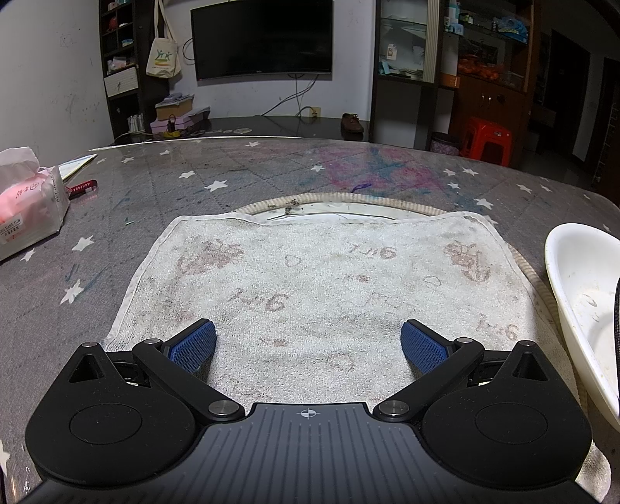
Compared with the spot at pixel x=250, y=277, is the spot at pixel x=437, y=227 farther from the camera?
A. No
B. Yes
B
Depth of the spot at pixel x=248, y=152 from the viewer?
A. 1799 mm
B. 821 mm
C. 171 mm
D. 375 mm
D
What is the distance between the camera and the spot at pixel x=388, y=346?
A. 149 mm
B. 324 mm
A
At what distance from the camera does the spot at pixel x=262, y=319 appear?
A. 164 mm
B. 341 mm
A
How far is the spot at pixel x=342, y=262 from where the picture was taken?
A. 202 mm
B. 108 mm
A
